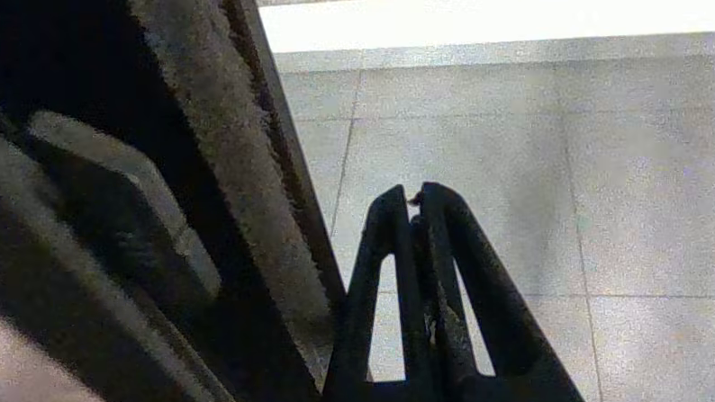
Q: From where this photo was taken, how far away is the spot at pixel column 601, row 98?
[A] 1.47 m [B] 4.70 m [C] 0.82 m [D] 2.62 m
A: A
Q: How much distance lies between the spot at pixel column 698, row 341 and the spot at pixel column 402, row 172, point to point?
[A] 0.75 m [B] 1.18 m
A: A
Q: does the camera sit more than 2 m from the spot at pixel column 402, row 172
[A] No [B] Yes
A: A
